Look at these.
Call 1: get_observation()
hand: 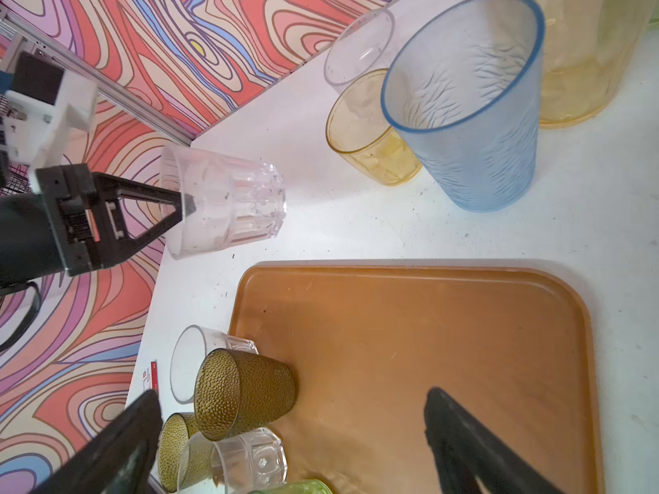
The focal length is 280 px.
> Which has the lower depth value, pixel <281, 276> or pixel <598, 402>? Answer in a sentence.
That would be pixel <598, 402>.
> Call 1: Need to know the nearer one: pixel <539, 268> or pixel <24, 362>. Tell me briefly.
Pixel <539, 268>, it seems.
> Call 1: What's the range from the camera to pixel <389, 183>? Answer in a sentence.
The depth is 32.8 centimeters.
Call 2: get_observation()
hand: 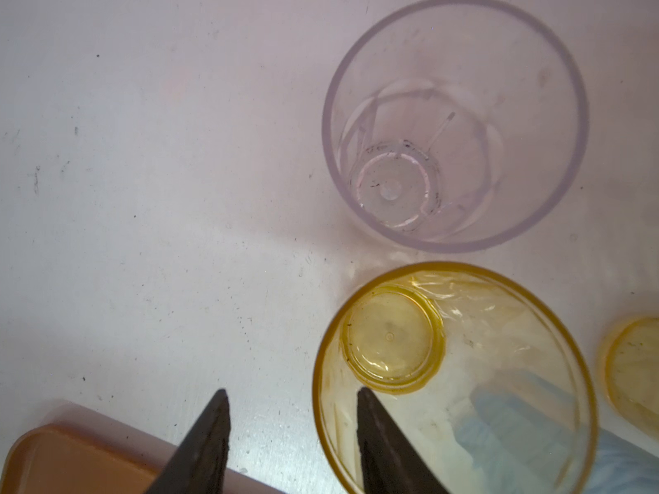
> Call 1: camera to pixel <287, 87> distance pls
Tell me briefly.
Roughly 52.8 centimeters.
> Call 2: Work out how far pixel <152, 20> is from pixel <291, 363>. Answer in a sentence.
I get 26.7 centimeters.
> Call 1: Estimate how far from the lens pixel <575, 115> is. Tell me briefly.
Depth: 25.2 centimeters.
